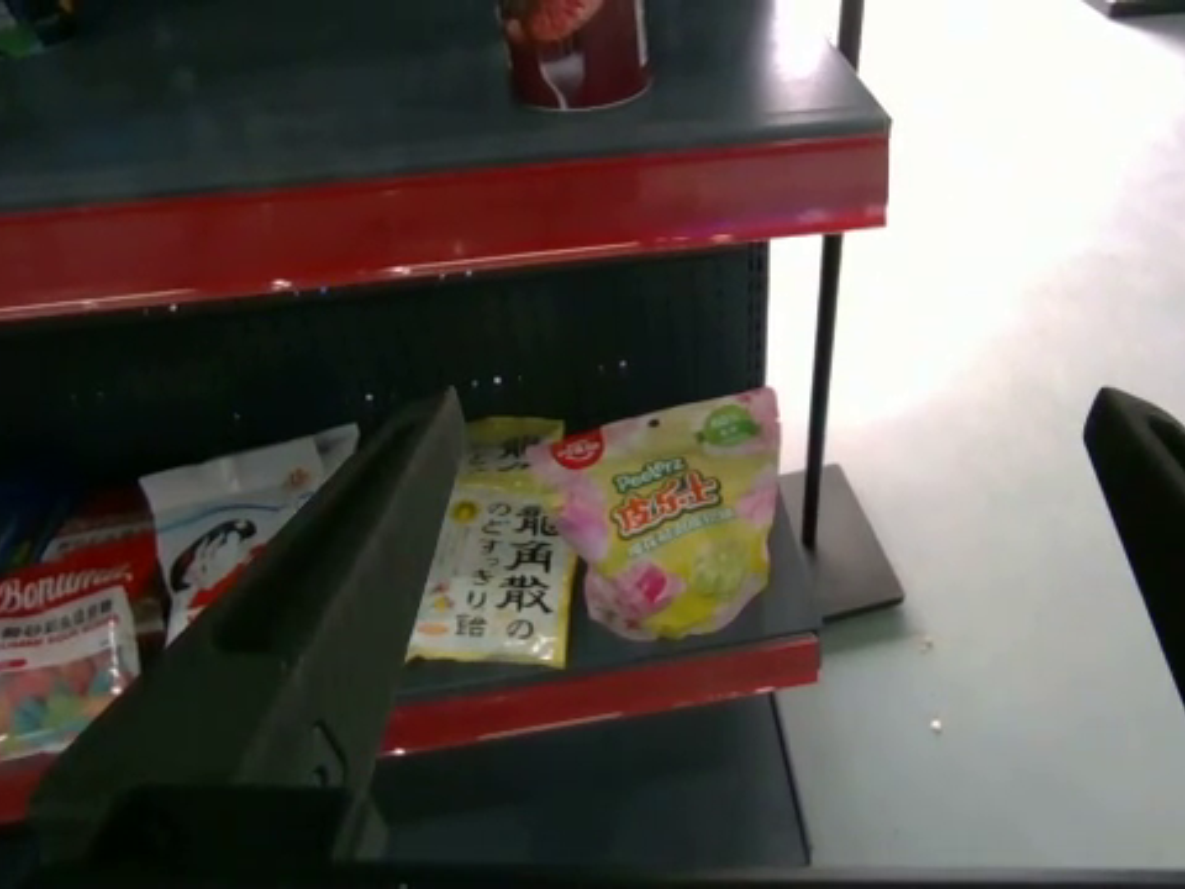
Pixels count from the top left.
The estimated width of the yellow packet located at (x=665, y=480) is 15.5 centimeters.
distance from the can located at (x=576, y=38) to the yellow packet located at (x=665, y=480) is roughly 31.0 centimeters
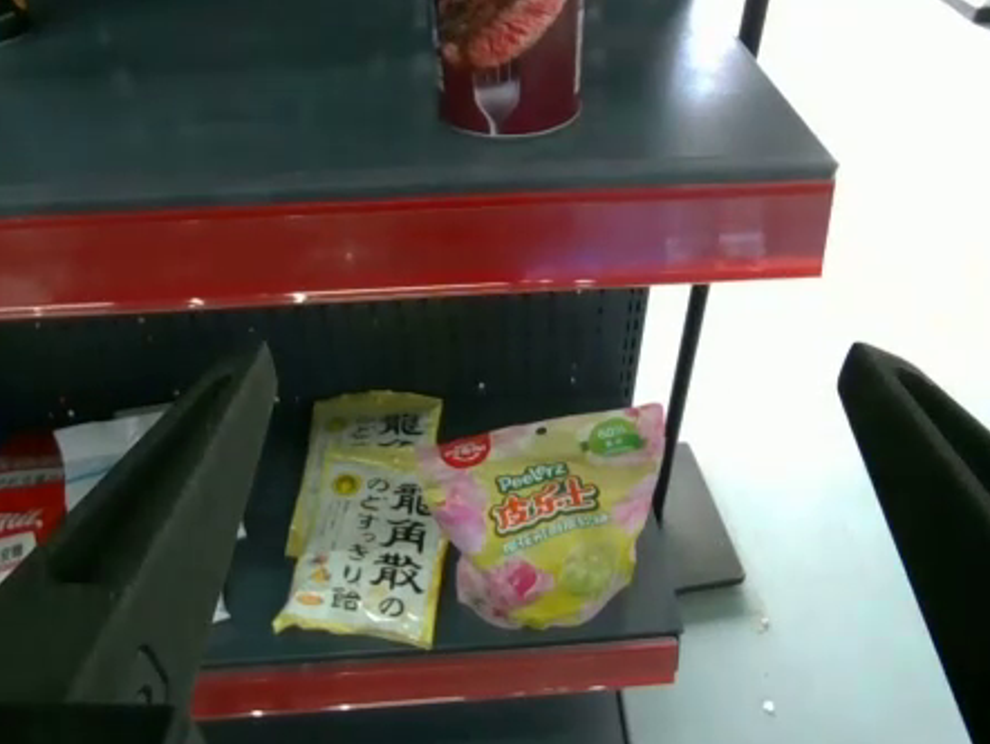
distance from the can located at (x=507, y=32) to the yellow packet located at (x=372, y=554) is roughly 46.6 centimeters
